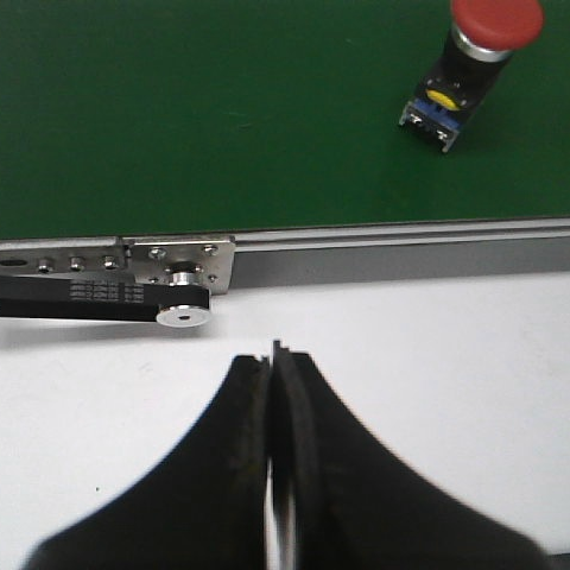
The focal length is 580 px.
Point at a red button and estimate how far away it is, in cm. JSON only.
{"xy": [498, 24], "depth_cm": 23.6}
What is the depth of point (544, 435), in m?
0.318
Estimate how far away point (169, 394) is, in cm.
30.7
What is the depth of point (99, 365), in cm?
31.0
